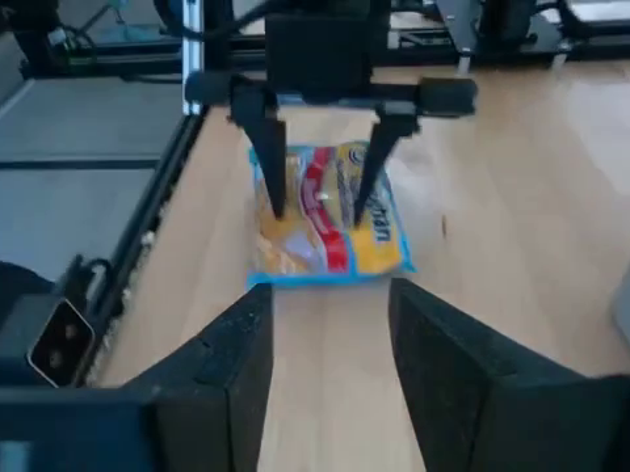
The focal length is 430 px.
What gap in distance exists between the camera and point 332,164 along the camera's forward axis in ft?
1.151

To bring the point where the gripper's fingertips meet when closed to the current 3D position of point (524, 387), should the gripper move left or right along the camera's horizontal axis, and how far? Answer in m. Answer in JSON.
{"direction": "right", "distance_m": 0.024}

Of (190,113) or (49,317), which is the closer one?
(49,317)

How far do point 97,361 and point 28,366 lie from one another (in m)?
0.062

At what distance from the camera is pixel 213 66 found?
1.625 ft

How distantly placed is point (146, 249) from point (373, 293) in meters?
0.184

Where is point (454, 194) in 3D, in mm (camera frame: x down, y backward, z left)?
(-35, -373, -118)

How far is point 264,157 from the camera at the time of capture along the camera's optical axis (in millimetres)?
289

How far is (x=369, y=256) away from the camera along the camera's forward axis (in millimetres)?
302

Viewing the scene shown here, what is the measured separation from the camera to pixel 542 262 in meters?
0.318

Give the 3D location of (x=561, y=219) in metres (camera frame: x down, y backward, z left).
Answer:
(-0.013, -0.347, -0.192)

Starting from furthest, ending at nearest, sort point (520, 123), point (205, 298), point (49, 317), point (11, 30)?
point (11, 30) → point (520, 123) → point (205, 298) → point (49, 317)

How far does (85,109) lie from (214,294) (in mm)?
2134

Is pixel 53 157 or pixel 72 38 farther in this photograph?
pixel 53 157

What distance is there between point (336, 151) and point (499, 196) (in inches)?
5.59

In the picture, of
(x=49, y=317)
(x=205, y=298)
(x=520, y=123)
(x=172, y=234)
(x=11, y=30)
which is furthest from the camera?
(x=11, y=30)

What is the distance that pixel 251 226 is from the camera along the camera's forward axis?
0.354m

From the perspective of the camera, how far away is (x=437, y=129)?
0.444 m

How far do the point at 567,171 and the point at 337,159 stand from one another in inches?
8.08

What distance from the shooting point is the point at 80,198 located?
1.530m

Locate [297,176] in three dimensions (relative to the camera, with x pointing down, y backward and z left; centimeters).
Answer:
(-4.8, -34.5, 1.5)

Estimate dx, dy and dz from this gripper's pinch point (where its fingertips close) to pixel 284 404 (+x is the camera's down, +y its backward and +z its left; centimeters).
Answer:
(7.9, -13.7, 2.1)

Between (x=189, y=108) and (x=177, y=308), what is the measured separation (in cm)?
27.8

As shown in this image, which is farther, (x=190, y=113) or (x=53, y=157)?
(x=53, y=157)

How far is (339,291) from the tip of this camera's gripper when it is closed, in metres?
0.196

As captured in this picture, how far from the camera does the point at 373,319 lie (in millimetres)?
287

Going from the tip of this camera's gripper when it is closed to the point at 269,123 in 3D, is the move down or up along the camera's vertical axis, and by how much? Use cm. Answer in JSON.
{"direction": "up", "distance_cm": 9.2}
